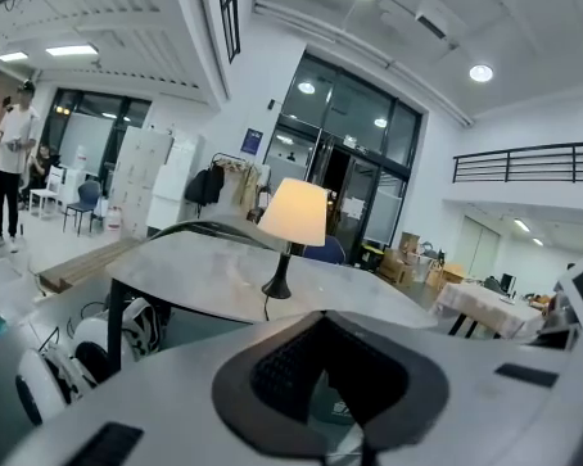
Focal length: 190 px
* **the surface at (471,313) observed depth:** 3.3 ft
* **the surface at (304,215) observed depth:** 1.7 ft
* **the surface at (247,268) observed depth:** 2.5 ft
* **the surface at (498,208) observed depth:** 10.1 ft
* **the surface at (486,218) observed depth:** 13.0 ft
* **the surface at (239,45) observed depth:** 9.2 ft
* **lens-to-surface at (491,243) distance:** 14.4 ft
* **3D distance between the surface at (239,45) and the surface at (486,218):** 24.6 ft
